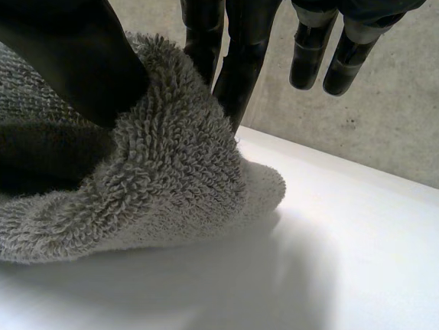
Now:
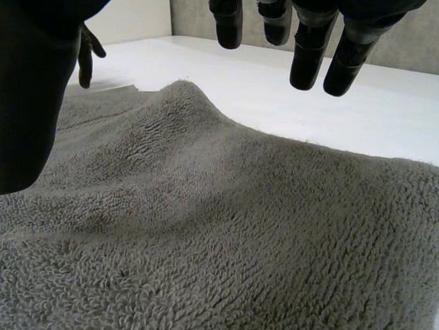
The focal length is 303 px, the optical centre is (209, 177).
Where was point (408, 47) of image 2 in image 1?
[276, 120]
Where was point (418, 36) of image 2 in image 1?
[282, 112]
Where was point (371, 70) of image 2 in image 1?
[250, 132]
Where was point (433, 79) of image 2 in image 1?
[291, 144]
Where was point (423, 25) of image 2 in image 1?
[285, 105]
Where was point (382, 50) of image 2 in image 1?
[258, 118]
